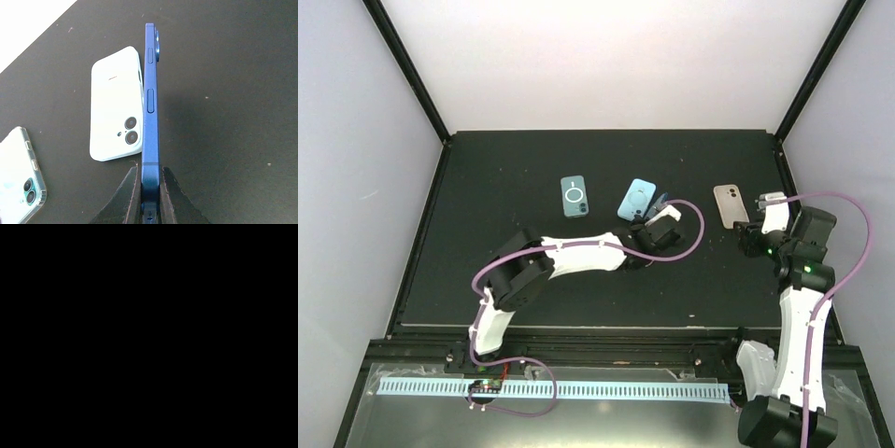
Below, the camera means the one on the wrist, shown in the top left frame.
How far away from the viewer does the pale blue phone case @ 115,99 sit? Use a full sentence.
The range from the camera to the pale blue phone case @ 115,99 is 9.2 inches.
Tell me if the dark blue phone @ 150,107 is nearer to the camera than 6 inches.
yes
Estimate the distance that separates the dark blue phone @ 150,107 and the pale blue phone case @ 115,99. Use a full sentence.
Measured point to point, the dark blue phone @ 150,107 and the pale blue phone case @ 115,99 are 5.6 inches apart.
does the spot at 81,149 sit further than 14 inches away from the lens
no
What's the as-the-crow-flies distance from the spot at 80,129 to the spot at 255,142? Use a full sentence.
A string stretched from the spot at 80,129 to the spot at 255,142 would measure 8.4 inches.
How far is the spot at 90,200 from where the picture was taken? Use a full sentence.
The spot at 90,200 has a depth from the camera of 8.3 inches.
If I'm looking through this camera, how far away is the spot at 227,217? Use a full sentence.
From the viewpoint of this photo, the spot at 227,217 is 5.9 inches away.
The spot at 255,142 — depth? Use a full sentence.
The spot at 255,142 is at a depth of 6.3 inches.
